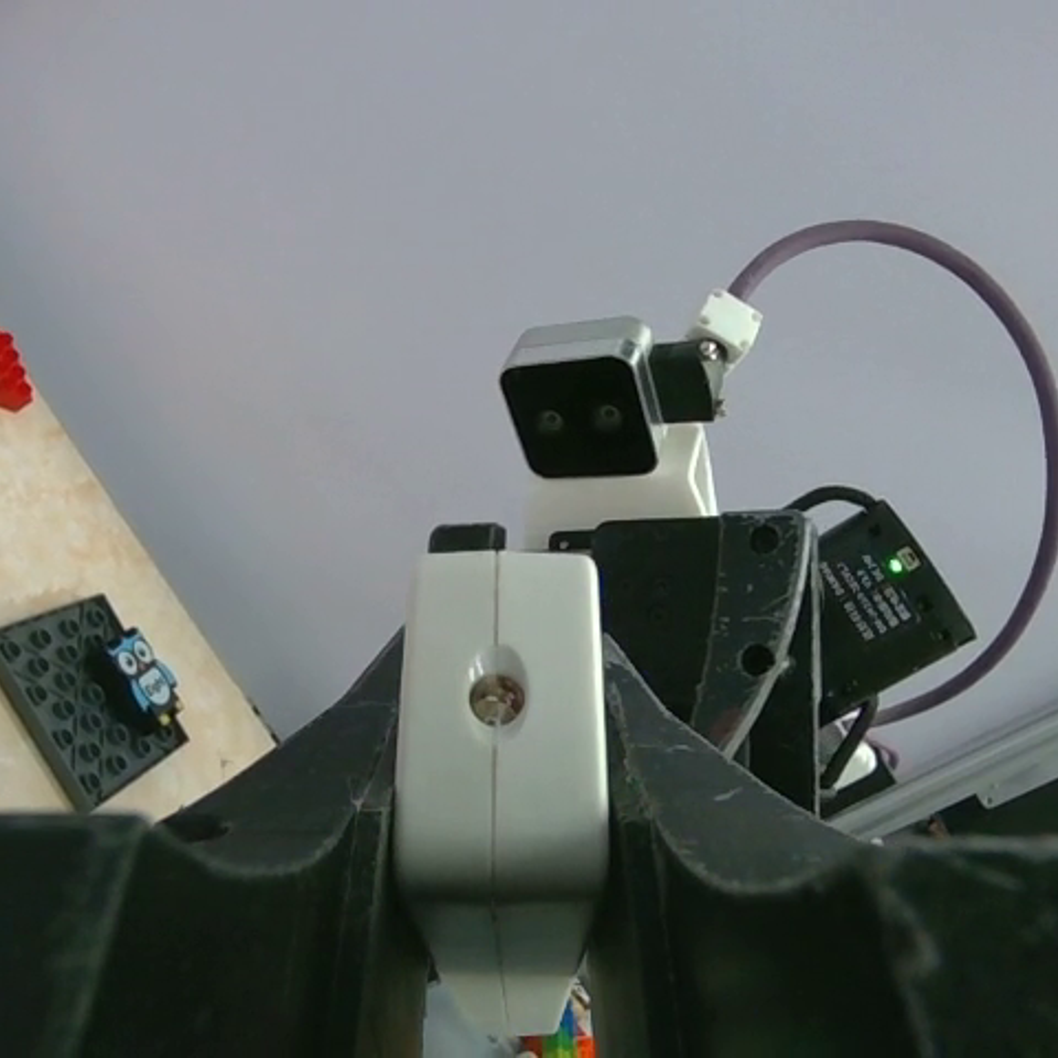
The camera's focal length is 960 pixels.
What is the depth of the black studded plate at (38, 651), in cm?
64.0
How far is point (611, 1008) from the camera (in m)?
0.09
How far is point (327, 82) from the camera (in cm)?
77.6
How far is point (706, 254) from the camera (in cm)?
78.0
